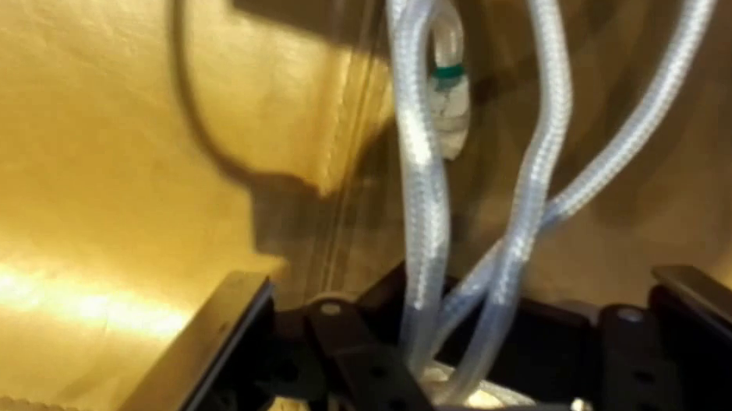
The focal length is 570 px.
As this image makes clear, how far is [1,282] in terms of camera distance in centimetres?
19.4

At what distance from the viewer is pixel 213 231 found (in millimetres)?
189

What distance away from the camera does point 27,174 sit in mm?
183

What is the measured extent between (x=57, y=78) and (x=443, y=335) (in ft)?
0.458

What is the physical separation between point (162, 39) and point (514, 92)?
0.105 m

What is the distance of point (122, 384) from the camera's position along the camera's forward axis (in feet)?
0.657

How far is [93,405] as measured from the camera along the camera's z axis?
0.657 feet

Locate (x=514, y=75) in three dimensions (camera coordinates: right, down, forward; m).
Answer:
(0.042, -0.038, 0.170)

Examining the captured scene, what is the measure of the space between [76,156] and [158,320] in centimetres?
6.3

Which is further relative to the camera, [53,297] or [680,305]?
[53,297]

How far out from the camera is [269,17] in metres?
0.166

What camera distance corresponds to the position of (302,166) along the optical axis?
181 millimetres

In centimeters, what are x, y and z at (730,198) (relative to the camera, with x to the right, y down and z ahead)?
(10.6, -0.2, 17.6)

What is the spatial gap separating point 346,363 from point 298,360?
0.024m

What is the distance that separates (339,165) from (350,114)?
0.016 metres

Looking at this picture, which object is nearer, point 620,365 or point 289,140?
point 620,365

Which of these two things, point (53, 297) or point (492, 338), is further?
point (53, 297)

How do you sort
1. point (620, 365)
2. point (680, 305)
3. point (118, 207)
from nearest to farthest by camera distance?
point (620, 365), point (680, 305), point (118, 207)

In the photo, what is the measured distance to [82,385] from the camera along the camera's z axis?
0.199 m

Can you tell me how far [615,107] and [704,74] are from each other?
0.076ft

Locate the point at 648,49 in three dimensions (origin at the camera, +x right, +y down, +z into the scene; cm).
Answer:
(7.7, -4.3, 16.5)

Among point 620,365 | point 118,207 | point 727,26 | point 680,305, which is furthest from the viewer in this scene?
point 118,207

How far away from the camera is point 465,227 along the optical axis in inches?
7.31
